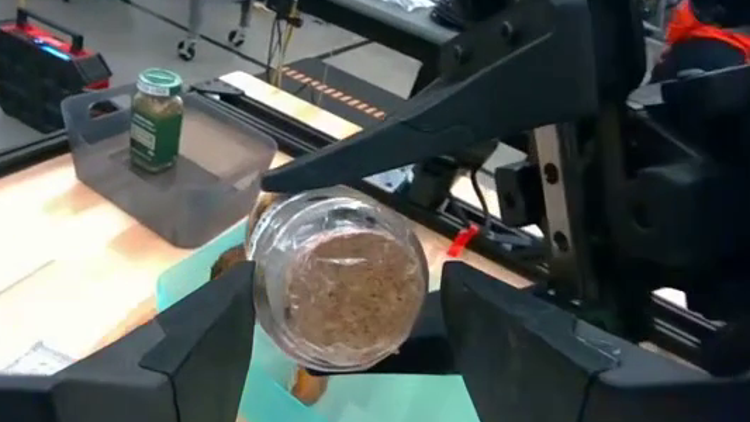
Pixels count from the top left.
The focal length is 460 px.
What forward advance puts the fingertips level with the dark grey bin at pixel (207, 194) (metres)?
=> 0.29 metres
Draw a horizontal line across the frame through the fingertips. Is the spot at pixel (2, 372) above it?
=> no
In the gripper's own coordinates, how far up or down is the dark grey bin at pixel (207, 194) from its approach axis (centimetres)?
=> down by 8 centimetres
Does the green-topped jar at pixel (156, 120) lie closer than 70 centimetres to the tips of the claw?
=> yes
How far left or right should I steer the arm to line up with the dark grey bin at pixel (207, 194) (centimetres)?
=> left by 10 centimetres
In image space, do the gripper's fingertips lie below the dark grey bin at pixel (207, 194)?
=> yes
